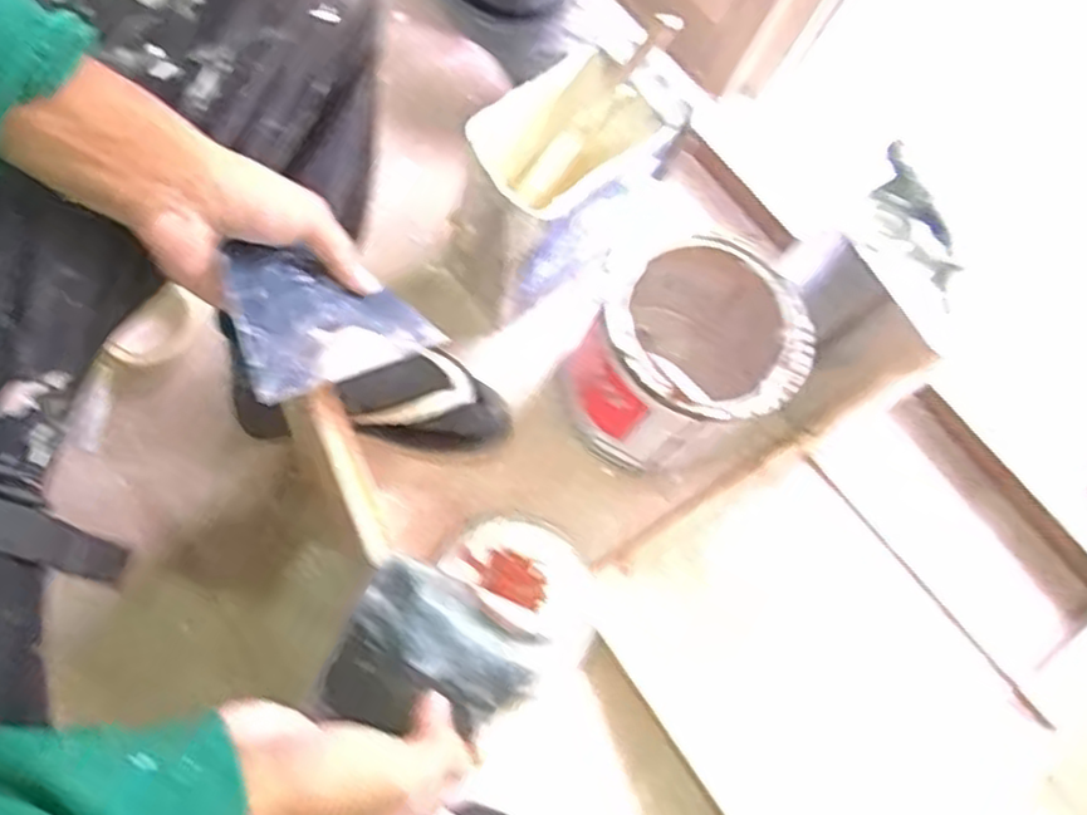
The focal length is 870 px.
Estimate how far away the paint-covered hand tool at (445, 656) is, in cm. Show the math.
Edge pixels: (352, 610), (530, 696)
Real span across the view ≈ 10.1 cm
Span in the image = √((530 − 352)² + (696 − 610)²) = 198 px
Depth = focal length × real span / span in the image = 870 × 10.1 / 198 = 44.4 cm
